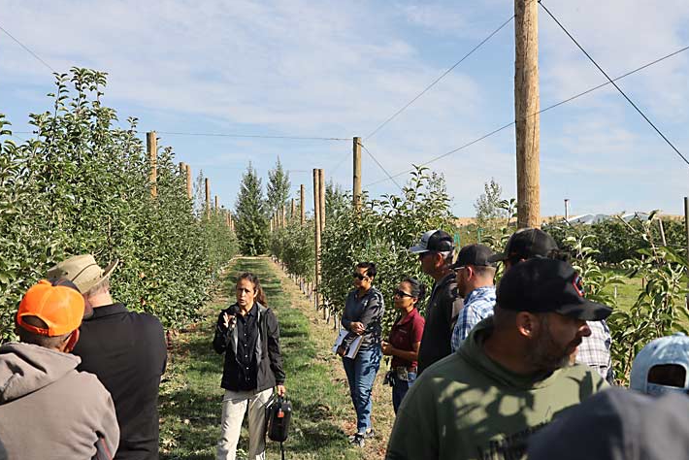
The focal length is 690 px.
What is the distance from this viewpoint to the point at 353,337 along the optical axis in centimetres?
754

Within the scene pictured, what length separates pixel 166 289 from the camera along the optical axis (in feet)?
34.1

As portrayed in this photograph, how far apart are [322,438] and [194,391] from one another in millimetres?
2786

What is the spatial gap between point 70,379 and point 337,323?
50.8ft

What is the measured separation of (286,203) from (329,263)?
4780cm

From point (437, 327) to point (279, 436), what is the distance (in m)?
2.62

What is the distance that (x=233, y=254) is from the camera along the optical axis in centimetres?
4815

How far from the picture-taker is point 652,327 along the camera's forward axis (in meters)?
3.84

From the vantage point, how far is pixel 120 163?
25.7 feet

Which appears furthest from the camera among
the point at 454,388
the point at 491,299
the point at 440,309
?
the point at 440,309

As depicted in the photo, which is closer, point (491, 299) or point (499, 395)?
point (499, 395)

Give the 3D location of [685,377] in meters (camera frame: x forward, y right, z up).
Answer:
(2.29, 1.09, -0.47)

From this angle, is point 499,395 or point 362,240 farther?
point 362,240

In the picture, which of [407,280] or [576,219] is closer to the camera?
[576,219]

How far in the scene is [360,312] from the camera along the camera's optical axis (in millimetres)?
7513

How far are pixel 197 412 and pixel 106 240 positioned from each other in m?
2.78

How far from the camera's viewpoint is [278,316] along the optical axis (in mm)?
18590

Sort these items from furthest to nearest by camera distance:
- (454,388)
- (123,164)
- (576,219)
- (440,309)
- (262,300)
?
(123,164)
(262,300)
(576,219)
(440,309)
(454,388)

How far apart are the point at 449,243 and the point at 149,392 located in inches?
95.2

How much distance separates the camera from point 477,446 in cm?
218

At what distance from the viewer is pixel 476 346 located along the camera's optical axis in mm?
2338

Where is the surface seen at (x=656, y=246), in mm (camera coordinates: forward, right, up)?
(4033, 1774, -88)

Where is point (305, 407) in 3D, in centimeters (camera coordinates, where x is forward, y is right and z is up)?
(924, -53, -236)
